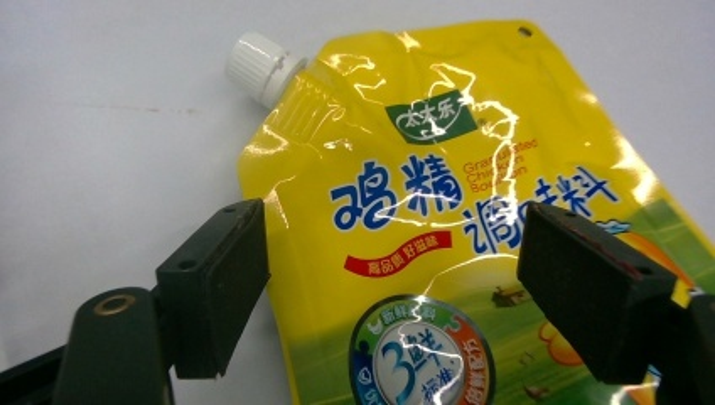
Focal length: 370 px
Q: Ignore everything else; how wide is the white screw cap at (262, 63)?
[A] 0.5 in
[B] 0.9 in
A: [B]
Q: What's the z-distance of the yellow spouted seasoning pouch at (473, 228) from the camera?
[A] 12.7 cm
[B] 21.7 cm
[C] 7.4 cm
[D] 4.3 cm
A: [A]
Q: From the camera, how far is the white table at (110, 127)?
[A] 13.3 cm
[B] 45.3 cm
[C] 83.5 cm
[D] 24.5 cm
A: [A]
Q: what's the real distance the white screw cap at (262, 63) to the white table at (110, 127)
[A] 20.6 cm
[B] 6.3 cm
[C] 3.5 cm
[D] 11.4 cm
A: [B]
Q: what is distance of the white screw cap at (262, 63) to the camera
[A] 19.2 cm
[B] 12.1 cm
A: [B]
